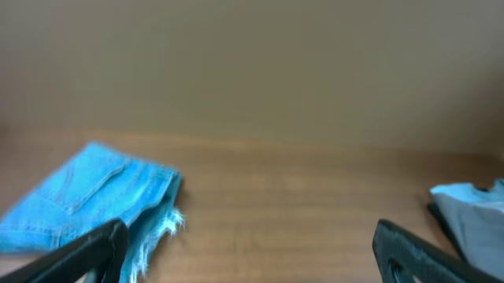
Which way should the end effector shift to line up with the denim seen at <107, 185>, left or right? Left.
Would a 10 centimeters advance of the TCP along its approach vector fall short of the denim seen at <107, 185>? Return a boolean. True
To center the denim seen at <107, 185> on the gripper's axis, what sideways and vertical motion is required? Left by 25.3 centimeters, then down by 19.1 centimeters.
